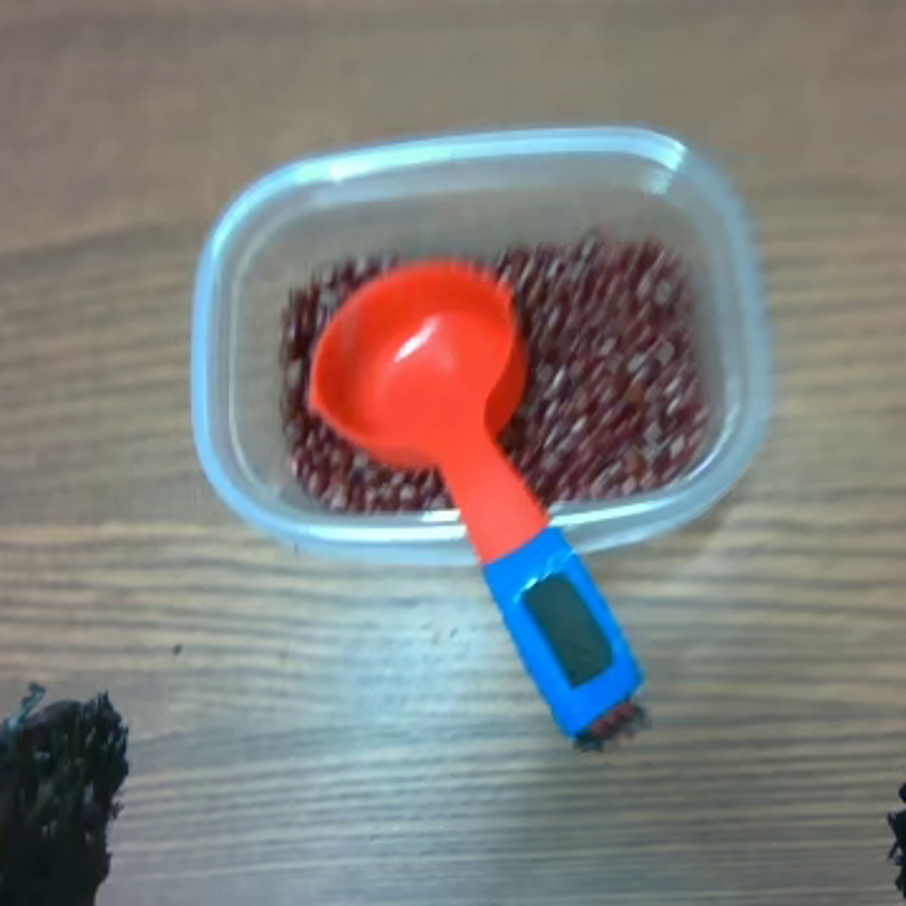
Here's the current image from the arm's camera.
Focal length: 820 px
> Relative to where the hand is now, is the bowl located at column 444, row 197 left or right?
Left
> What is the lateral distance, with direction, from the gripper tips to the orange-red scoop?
Left 3.6 centimetres
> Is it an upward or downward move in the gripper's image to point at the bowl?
Up
